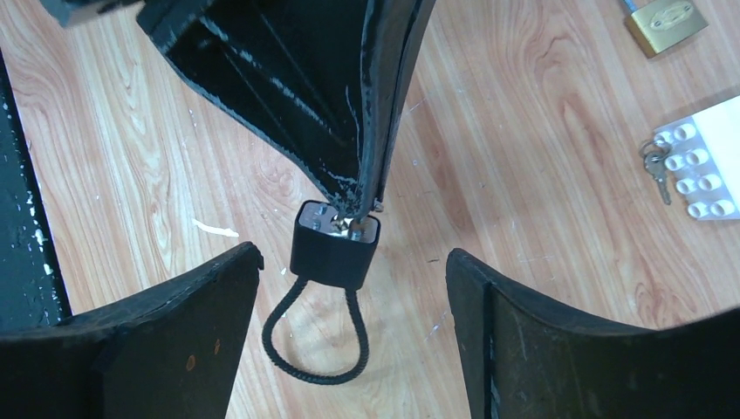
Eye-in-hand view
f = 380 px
If the wrist rolled 180 degrees so the camera is upside down, would the brass padlock seen at (668,24) show up to the left or right of the key seen at (340,224)?
Left
To make 'the key seen at (340,224) is ___ the camera than the brass padlock seen at (668,24)' false, which would you put in the blank, farther from or closer to?
Farther from
In a mirrored, selfie-style preview of this shot, which way from the key seen at (340,224) is the white studded brick seen at (710,157): right or left?
Left
If the white studded brick seen at (710,157) were dragged vertically to the bottom of the photo, would the bottom-right quarter contain it?
Yes
If the gripper always grabs whichever remaining object is closest to the camera, would it grab the brass padlock seen at (668,24) earlier than the key seen at (340,224)?
No
